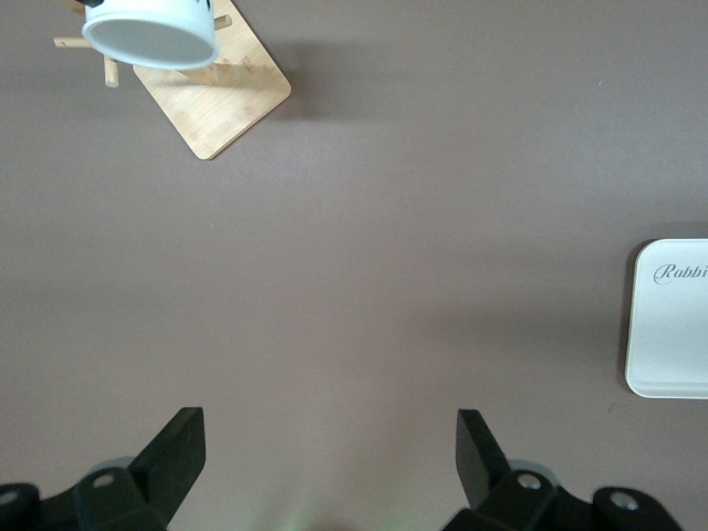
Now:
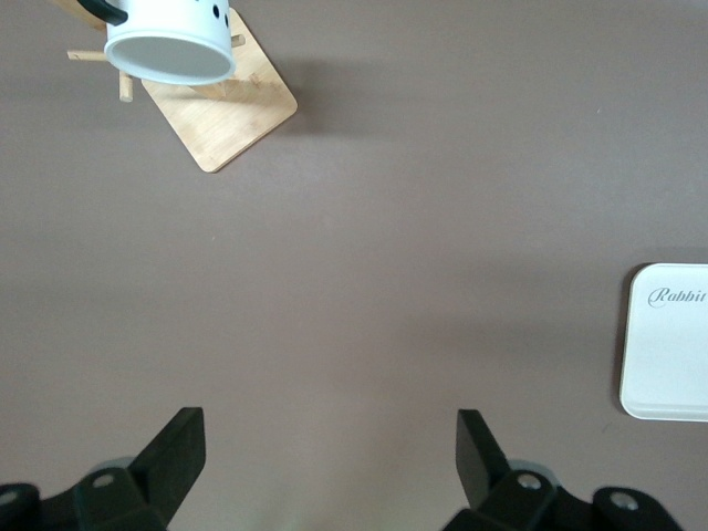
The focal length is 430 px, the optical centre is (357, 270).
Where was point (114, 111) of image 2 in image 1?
[107, 100]
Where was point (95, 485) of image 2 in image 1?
on the gripper
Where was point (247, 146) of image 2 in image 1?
[241, 132]
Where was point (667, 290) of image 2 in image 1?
[673, 266]
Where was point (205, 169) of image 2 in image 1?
[200, 157]
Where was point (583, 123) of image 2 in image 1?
[584, 97]
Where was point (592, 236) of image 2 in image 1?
[595, 213]
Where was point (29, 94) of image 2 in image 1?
[22, 86]
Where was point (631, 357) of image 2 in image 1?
[636, 336]
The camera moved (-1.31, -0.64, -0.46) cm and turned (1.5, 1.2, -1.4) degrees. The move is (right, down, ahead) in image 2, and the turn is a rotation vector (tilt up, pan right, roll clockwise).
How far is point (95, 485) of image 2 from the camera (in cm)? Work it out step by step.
Match in image 1: it moves with the camera, so can't triangulate
Depth ~ 10.2 cm
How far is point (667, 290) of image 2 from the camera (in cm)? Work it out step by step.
Match in image 1: (673, 266)
Lens distortion: small
Without the rotation = (673, 266) rotated by (-1.5, -1.2, 1.4) degrees = (659, 285)
Shift in x = 659 - 667 = -8 px, too small to triangulate
Depth ~ 56.8 cm
